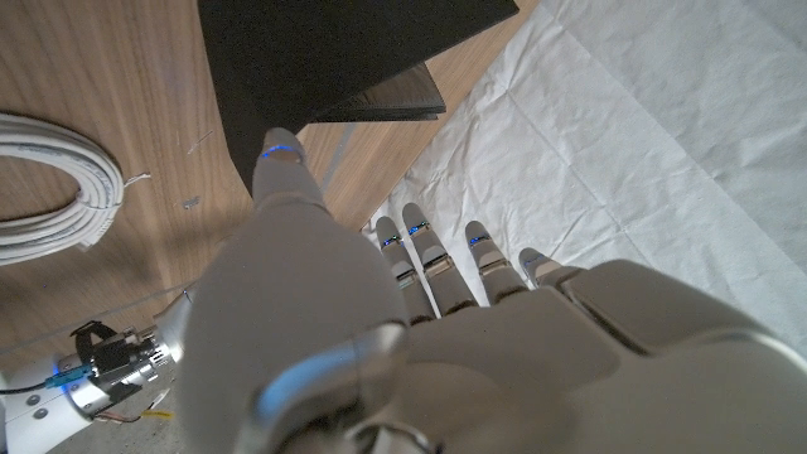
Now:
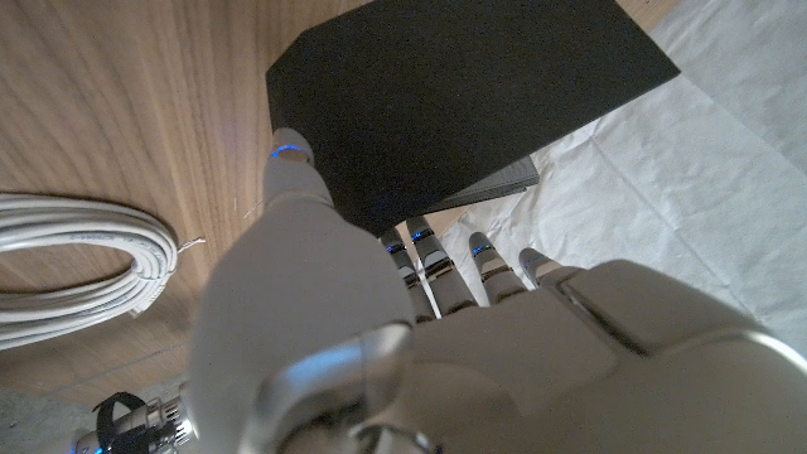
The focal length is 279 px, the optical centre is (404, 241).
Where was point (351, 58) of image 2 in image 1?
out of view
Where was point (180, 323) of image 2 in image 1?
[129, 276]
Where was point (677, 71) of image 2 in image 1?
[516, 8]
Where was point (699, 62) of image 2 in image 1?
[580, 22]
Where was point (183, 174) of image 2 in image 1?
[124, 99]
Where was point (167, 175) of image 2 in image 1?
[107, 99]
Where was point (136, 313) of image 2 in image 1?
[85, 247]
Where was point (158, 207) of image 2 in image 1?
[100, 134]
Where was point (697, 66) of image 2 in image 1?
[579, 25]
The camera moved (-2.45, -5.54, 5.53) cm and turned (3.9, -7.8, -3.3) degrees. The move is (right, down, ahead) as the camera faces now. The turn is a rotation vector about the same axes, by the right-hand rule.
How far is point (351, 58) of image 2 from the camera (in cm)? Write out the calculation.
Same point in image 1: out of view, so can't triangulate
Depth ≈ 15.1 cm
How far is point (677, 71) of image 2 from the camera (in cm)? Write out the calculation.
Same point in image 1: (516, 8)
Lens distortion: small, but non-square pixels can throw off triangulation
Depth ≈ 14.7 cm
